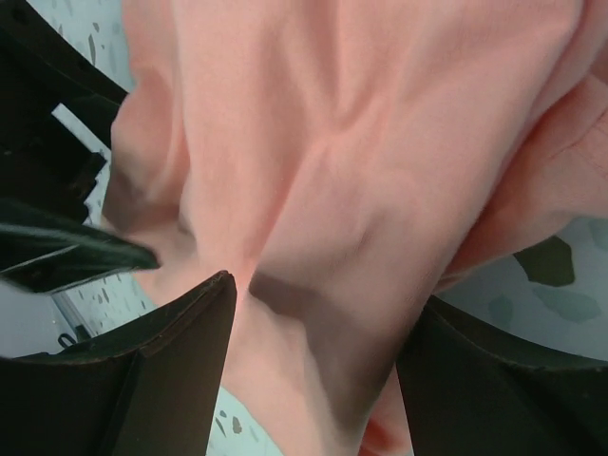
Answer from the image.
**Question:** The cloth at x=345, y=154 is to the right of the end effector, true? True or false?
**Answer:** true

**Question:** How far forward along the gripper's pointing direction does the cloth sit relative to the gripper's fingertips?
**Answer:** 13 mm

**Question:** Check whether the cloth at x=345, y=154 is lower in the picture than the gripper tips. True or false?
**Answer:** false

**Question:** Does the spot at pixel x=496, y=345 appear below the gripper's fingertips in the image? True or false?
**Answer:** true

